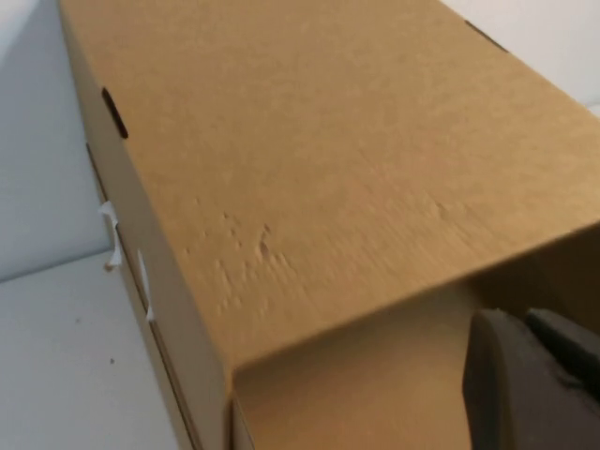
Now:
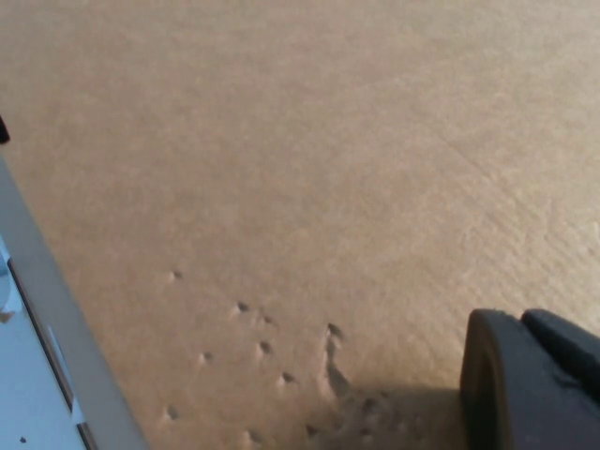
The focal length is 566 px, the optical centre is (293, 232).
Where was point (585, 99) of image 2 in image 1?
[454, 128]
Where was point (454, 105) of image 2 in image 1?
[368, 129]
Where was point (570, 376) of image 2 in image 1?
on the gripper
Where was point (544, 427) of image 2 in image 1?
on the gripper
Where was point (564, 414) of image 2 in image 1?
on the gripper
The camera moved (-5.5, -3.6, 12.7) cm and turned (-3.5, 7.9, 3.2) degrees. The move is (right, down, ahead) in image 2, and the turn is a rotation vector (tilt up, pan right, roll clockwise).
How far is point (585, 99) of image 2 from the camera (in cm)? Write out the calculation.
Match in image 1: (454, 128)
Lens distortion: small
Without the rotation = (454, 128) rotated by (3.5, -7.9, -3.2) degrees = (367, 89)
Parallax in x = 367 - 585 = -218 px
Pixels from centre = 367 - 293 = 74 px
Depth = (focal length × move right - pixels from centre × move ahead) / parallax = (566 × (-5.5) - 74 × 12.7) / (-218) = (-3113 - 939.8) / (-218) = -4052.8 / (-218) = 18.6 cm
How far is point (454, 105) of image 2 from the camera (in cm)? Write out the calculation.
Match in image 1: (368, 129)
Lens distortion: small
Without the rotation = (368, 129) rotated by (3.5, -7.9, -3.2) degrees = (283, 92)
Parallax in x = 283 - 454 = -171 px
Pixels from centre = 283 - 293 = -10 px
Depth = (focal length × move right - pixels from centre × move ahead) / parallax = (566 × (-5.5) - (-10) × 12.7) / (-171) = (-3113 - (-127)) / (-171) = -2986 / (-171) = 17.5 cm
